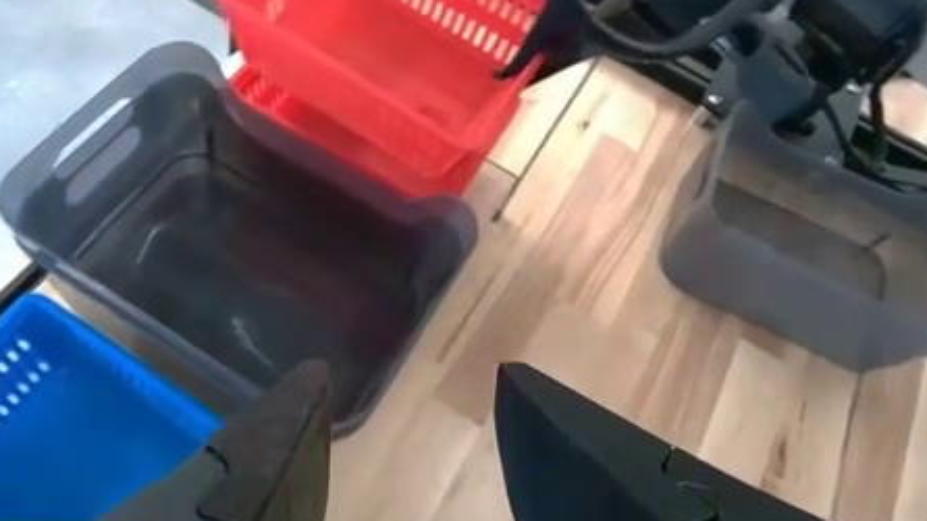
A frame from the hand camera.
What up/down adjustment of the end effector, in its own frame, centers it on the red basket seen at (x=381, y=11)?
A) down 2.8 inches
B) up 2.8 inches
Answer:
B) up 2.8 inches
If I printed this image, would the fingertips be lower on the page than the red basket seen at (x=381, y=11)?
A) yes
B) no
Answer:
A) yes
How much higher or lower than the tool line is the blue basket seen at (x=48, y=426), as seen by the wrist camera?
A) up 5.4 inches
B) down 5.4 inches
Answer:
B) down 5.4 inches
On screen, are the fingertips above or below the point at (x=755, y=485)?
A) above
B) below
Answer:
A) above
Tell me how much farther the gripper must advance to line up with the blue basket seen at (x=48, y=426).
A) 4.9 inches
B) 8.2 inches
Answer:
B) 8.2 inches
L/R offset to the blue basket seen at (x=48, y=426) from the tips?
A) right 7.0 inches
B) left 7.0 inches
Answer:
B) left 7.0 inches
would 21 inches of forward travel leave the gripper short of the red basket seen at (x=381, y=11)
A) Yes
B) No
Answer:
B) No
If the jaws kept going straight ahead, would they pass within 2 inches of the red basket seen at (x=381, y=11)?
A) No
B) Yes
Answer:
A) No
